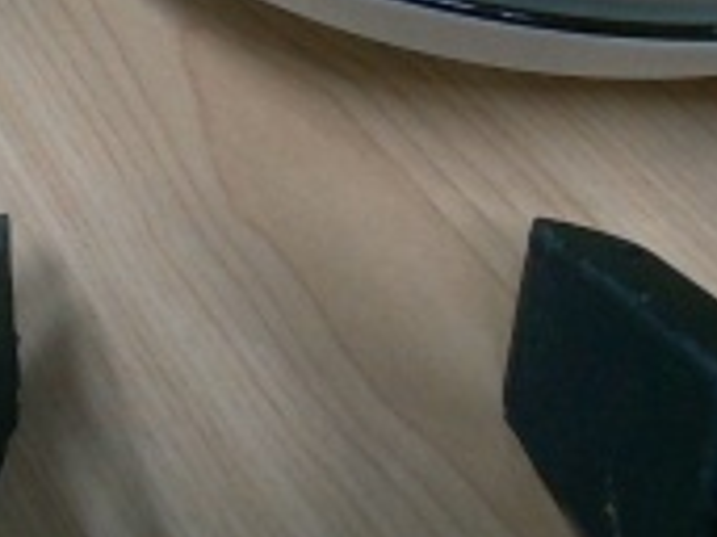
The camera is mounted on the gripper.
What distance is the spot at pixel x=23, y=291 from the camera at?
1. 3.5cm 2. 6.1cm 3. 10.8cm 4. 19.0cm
3
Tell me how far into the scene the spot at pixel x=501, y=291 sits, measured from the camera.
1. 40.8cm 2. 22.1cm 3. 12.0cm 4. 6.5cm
3
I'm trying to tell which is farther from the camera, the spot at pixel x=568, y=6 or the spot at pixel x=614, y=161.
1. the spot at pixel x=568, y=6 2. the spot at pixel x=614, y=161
2
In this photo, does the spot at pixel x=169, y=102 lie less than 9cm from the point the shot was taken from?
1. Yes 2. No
2
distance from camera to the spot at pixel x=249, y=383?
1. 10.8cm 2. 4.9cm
1
